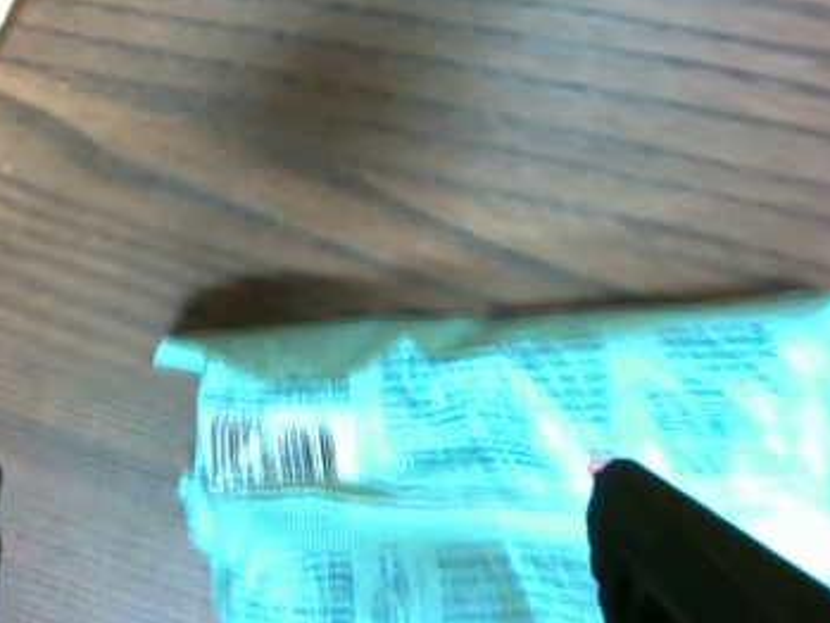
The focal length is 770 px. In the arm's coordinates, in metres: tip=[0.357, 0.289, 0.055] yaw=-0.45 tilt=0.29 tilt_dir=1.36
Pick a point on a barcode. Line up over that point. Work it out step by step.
Barcode: pixel (265, 452)
Where the gripper would land: (330, 380)
Offset right in the picture ≈ -0.010 m
Offset up in the picture ≈ -0.013 m
Picture right, in the arm's axes = (cos(yaw), sin(yaw)) = (cos(-0.45), sin(-0.45)) = (0.900, -0.435)
Picture up, in the arm's axes = (-sin(yaw), cos(yaw)) = (0.435, 0.900)
Move = offset right × picture right + offset up × picture up = -0.010 × (0.900, -0.435) + (-0.013) × (0.435, 0.900) = (-0.015, -0.007) m
Goal = tip + move = (0.357, 0.289) + (-0.015, -0.007) = (0.342, 0.282) m
Distance to move = √((-0.015)² + (-0.007)²) = 0.017 m
Lined up to begin with (within 0.02 m)? 0.017 < 0.02, so yes
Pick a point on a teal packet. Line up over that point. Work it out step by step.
Teal packet: pixel (407, 438)
Where the gripper would land: (330, 380)
Offset right in the picture ≈ 0.015 m
Offset up in the picture ≈ -0.010 m
Picture right, in the arm's axes = (cos(yaw), sin(yaw)) = (cos(-0.45), sin(-0.45)) = (0.900, -0.435)
Picture up, in the arm's axes = (-sin(yaw), cos(yaw)) = (0.435, 0.900)
Move = offset right × picture right + offset up × picture up = 0.015 × (0.900, -0.435) + (-0.010) × (0.435, 0.900) = (0.009, -0.016) m
Goal = tip + move = (0.357, 0.289) + (0.009, -0.016) = (0.366, 0.273) m
Distance to move = √(0.009² + (-0.016)²) = 0.018 m
Lined up to begin with (within 0.02 m)? 0.018 < 0.02, so yes
